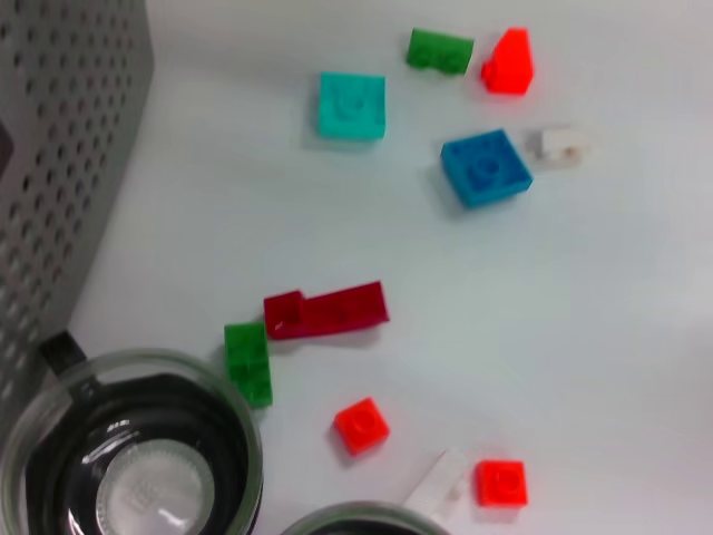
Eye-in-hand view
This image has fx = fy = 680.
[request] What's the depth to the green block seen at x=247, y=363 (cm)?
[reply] Roughly 25.6 cm
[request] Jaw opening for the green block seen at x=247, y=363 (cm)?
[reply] Roughly 1.6 cm
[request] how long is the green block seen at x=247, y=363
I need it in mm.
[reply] Roughly 32 mm
